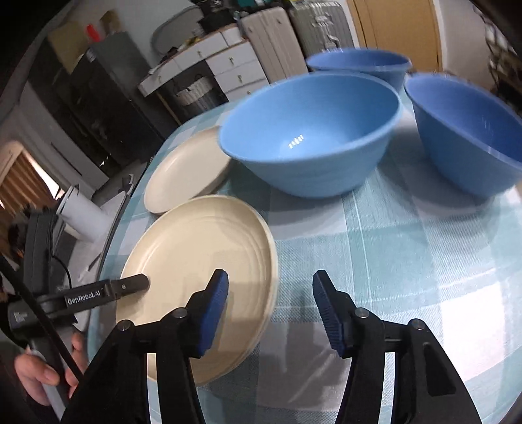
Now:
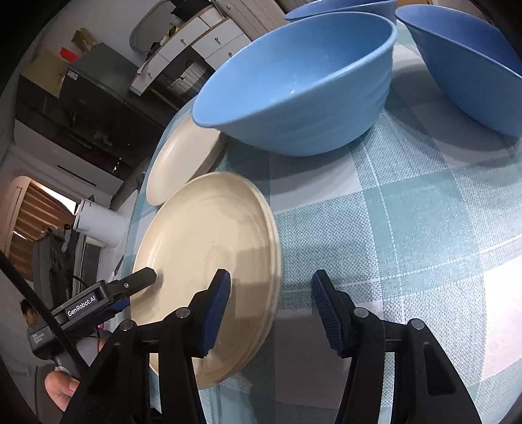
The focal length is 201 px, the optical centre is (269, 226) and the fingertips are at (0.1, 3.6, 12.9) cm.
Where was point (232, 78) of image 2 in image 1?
[253, 118]
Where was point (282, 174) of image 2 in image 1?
[280, 208]
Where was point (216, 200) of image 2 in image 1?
[217, 220]
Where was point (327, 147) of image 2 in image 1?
[323, 193]
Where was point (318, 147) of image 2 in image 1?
[316, 193]
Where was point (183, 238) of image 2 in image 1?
[179, 248]
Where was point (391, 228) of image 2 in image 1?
[367, 264]
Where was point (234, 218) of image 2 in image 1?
[233, 240]
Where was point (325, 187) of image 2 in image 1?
[317, 225]
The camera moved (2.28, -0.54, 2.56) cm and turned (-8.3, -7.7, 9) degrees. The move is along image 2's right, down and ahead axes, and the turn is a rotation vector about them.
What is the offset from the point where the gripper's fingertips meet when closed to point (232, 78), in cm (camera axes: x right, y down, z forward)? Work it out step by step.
Same point in image 1: (253, 118)
Lens distortion: too large to triangulate
Estimated depth ≈ 16.1 cm
Right of the camera ≈ -3.8 cm
Down from the camera ≈ -15.0 cm
Offset = (right, down, depth) − fingertips = (-3.8, -15.0, 16.1) − (0.1, 3.6, 12.9) = (-3.9, -18.6, 3.2) cm
Between the fingers? no
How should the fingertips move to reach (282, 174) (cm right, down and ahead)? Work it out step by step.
Same point in image 1: (280, 208)
Lens distortion: small
With the camera's turn undone = (280, 208) rotated by (8.3, 7.7, -9) degrees = (303, 174)
Parallax in x = 303 − 282 = 21 px
Pixels from centre = 303 − 269 = 34 px
Depth = (focal length × move right − pixels from centre × move ahead) / parallax = (201 × 2.28 − 34 × 2.56) / 21 = (458.28 − 87.04) / 21 = 371.24 / 21 = 17.7 cm
Right of the camera = (x − centre x) × depth / focal length = (282 − 269) × 17.7 / 201 = 1.1 cm
Down from the camera = (y − centre y) × depth / focal length = (174 − 226) × 17.7 / 201 = -4.6 cm
Offset = (right, down, depth) − fingertips = (1.1, -4.6, 17.7) − (0.1, 3.6, 12.9) = (1.0, -8.2, 4.8) cm
Between the fingers? no
